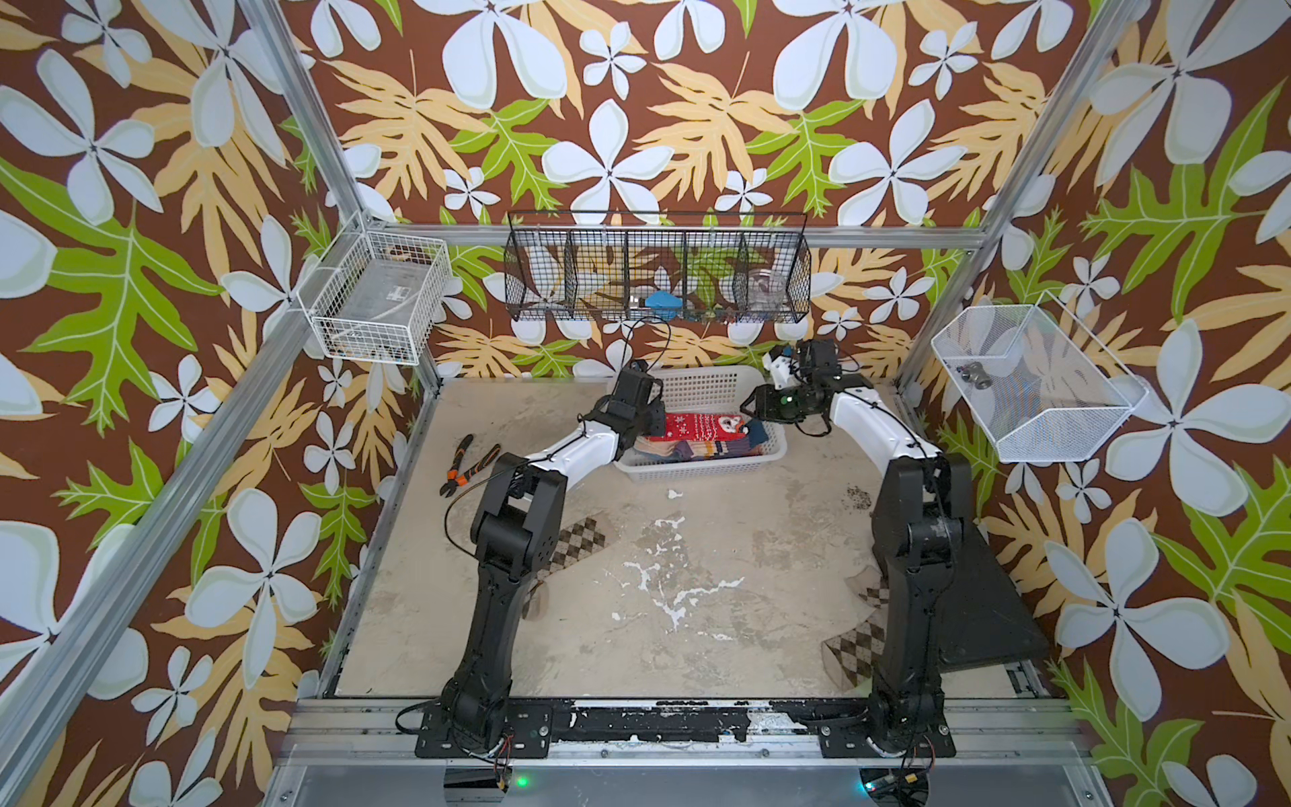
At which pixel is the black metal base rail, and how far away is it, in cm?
(532, 732), 75.1 cm
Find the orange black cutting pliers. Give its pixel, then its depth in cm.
(493, 450), 107.4 cm
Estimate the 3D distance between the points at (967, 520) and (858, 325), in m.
0.66
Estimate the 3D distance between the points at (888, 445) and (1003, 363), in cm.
45.8
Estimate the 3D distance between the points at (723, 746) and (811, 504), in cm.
47.8
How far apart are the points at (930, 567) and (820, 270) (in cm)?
65.6
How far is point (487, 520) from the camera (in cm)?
60.3
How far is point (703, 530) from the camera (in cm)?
97.3
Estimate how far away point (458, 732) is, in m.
0.69
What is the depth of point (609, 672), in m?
0.82
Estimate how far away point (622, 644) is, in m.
0.84
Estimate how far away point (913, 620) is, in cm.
62.1
